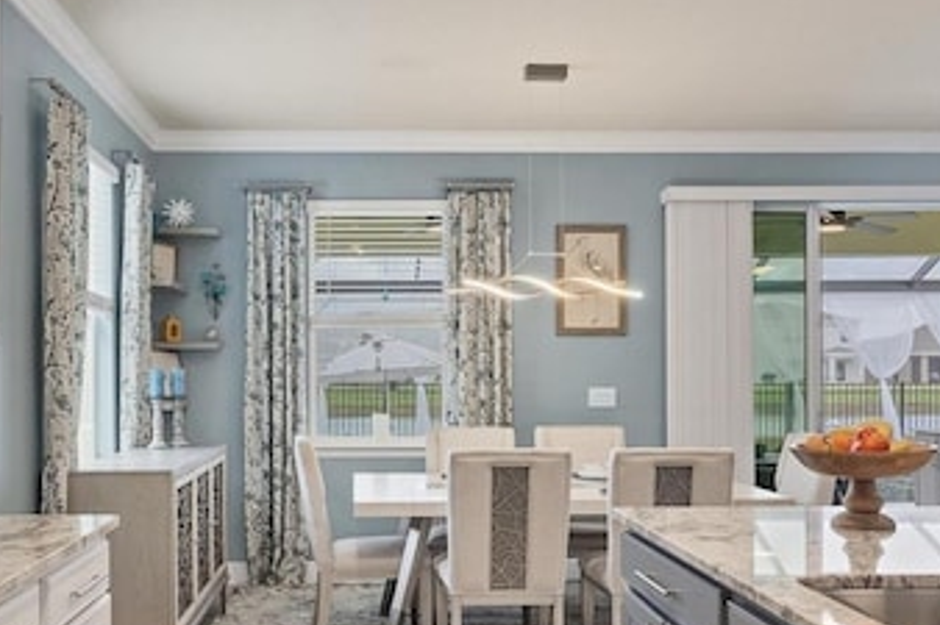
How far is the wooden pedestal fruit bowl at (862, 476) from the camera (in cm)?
238.3
